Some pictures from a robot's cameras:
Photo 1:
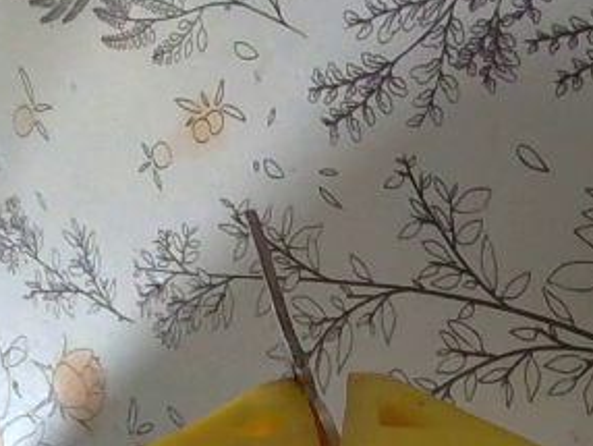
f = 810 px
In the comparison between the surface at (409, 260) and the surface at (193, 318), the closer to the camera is the surface at (409, 260).
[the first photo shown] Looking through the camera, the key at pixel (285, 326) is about 14.6 centimeters away.
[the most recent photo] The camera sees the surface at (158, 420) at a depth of 17.2 centimeters.
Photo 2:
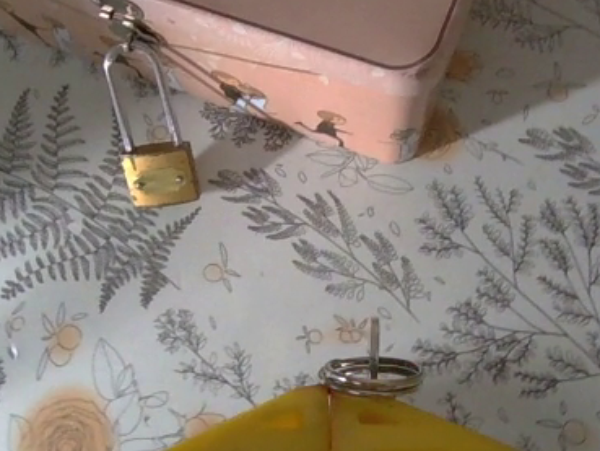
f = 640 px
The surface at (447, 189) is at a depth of 28.2 centimeters.
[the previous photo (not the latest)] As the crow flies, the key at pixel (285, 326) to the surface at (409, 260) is 2.7 centimeters.
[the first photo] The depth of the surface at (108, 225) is 18.1 centimeters.
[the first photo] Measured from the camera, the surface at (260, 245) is 15.2 centimeters away.
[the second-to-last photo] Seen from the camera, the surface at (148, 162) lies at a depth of 17.2 centimeters.
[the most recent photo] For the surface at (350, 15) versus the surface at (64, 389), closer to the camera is the surface at (350, 15).
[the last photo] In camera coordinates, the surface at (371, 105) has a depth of 23.3 centimeters.
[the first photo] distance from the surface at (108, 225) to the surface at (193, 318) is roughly 3.2 centimeters
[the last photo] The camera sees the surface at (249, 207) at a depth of 28.8 centimeters.
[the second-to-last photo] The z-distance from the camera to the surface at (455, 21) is 12.5 centimeters.
